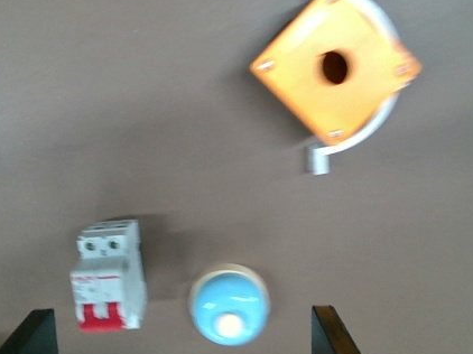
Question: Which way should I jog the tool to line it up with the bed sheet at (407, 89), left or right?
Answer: The camera can't see the bed sheet from here.

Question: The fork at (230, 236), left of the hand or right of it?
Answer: I can't spot any fork.

